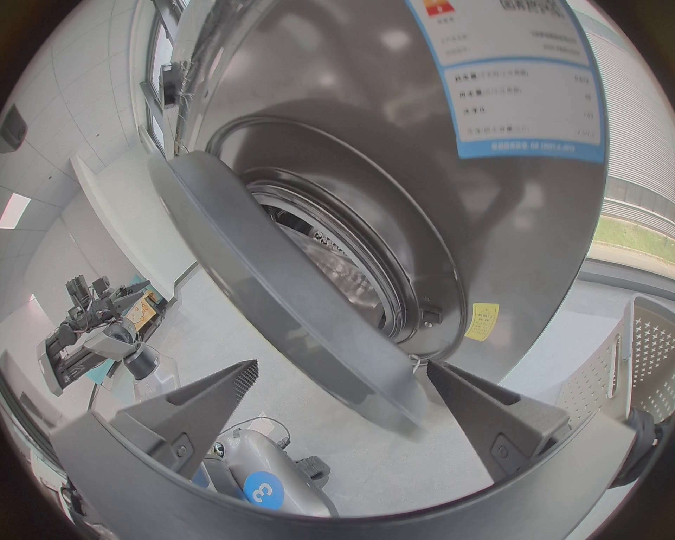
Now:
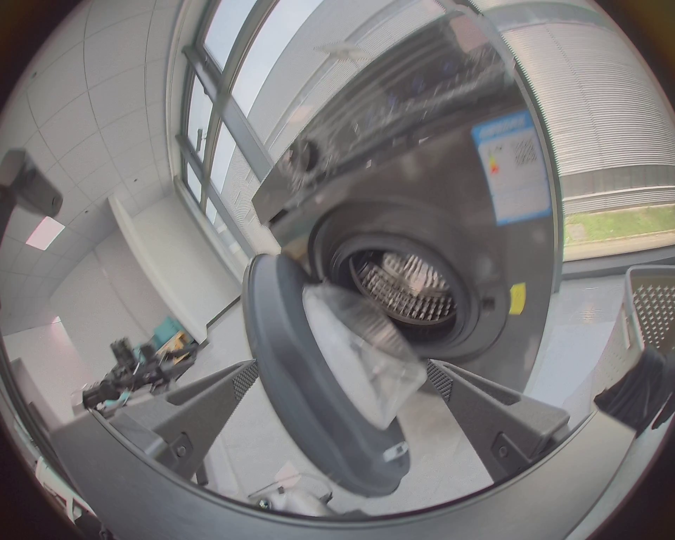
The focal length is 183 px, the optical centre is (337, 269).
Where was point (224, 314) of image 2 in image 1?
[192, 271]
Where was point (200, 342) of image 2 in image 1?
[169, 299]
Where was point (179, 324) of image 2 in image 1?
[147, 283]
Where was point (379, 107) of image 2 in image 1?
out of view
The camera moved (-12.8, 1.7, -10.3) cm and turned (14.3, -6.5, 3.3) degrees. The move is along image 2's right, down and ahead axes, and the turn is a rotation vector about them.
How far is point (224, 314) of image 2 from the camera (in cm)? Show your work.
Match in image 1: (192, 271)
Lens distortion: too large to triangulate
Depth ≈ 309.2 cm
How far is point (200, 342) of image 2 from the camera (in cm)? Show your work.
Match in image 1: (169, 299)
Lens distortion: too large to triangulate
Depth ≈ 228.9 cm
